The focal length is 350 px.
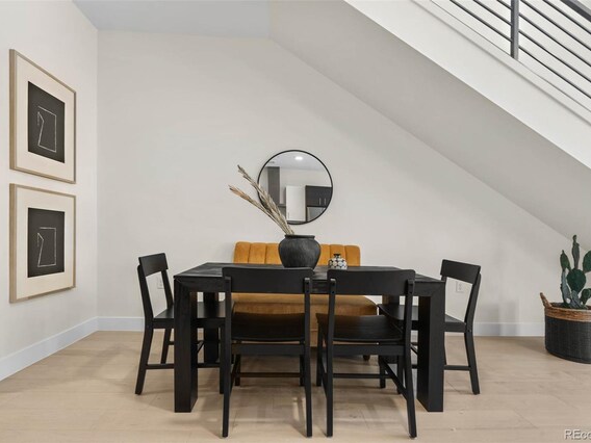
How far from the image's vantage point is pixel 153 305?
354 cm

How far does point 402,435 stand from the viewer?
5.75 feet

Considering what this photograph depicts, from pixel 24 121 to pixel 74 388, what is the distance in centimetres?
186

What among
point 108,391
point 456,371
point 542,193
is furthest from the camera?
point 542,193

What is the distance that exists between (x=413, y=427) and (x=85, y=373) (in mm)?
2160

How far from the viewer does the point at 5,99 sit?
2.34 m

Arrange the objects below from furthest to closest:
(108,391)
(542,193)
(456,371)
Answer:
(542,193) → (456,371) → (108,391)

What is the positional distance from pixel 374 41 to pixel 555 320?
2743 millimetres

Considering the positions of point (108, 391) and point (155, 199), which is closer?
point (108, 391)

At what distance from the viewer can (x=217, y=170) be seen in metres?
3.53

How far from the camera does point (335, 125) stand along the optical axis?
11.6ft

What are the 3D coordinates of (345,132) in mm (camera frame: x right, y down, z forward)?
(515, -904, 3546)

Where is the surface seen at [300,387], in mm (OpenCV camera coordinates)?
(32, 1068, 2250)

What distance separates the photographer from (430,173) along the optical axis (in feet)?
11.6

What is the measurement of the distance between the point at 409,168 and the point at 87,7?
3.34 metres

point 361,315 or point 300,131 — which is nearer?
point 361,315

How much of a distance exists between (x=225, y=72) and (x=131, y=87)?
3.10 ft

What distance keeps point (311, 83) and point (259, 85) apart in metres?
0.53

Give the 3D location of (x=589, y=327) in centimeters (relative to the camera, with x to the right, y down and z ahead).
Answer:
(233, 84, 275)

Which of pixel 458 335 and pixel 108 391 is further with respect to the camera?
pixel 458 335

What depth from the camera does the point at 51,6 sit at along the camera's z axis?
9.20ft

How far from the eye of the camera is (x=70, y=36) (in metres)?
3.06

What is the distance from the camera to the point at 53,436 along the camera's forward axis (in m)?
1.71
